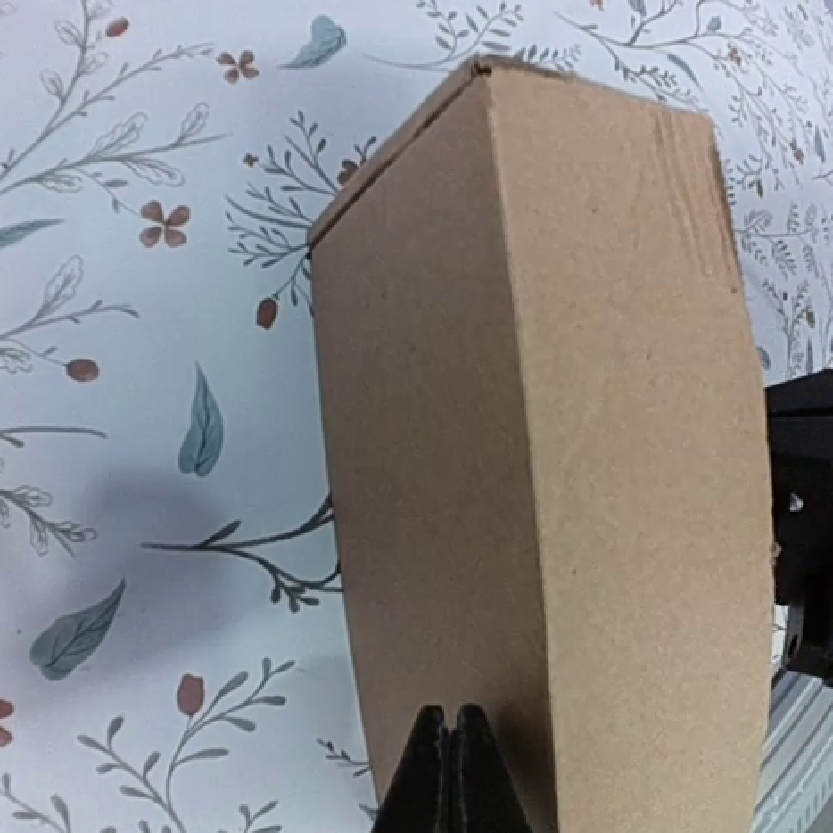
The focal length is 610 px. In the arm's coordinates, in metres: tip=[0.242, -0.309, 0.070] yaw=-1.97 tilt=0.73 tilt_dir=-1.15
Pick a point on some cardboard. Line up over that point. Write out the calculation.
Cardboard: at (539, 373)
Going straight down, the gripper lands at: (312, 633)
Offset right in the image ≈ 0.002 m
Offset up in the image ≈ 0.058 m
Image right, in the arm's axes = (cos(yaw), sin(yaw)) = (cos(-1.97), sin(-1.97)) = (-0.389, -0.921)
Image up, in the arm's axes = (-sin(yaw), cos(yaw)) = (0.921, -0.389)
Move = offset right · image right + offset up · image up = 0.002 · (-0.389, -0.921) + 0.058 · (0.921, -0.389) = (0.053, -0.024) m
Target = tip + move = (0.242, -0.309) + (0.053, -0.024) = (0.295, -0.333) m
Length of the move = √(0.053² + (-0.024)²) = 0.058 m
Lined up before the move (within 0.02 m)? 0.058 ≥ 0.02, so no
